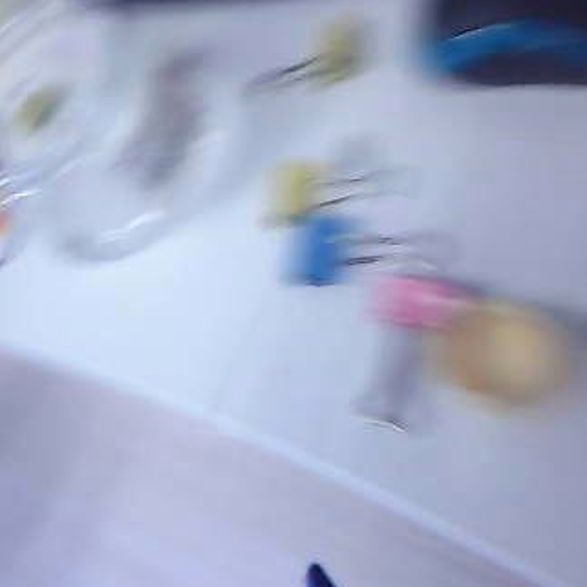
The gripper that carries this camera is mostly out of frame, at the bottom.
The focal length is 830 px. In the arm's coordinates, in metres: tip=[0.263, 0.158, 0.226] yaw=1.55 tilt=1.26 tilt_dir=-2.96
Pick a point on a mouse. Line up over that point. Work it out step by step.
Mouse: at (538, 10)
Spot straight below the gripper: below the picture
Gap right in the picture ≈ 0.058 m
Gap up in the picture ≈ 0.191 m
Picture right, in the arm's axes = (cos(yaw), sin(yaw)) = (cos(1.55), sin(1.55)) = (0.021, 1.000)
Picture up, in the arm's axes = (-sin(yaw), cos(yaw)) = (-1.000, 0.021)
Move = gap right × picture right + gap up × picture up = 0.058 × (0.021, 1.000) + 0.191 × (-1.000, 0.021) = (-0.190, 0.062) m
New position = tip + move = (0.263, 0.158) + (-0.190, 0.062) = (0.073, 0.220) m
Length of the move = √((-0.190)² + 0.062²) = 0.200 m
Already lined up (within 0.02 m)? 0.200 ≥ 0.02, so no
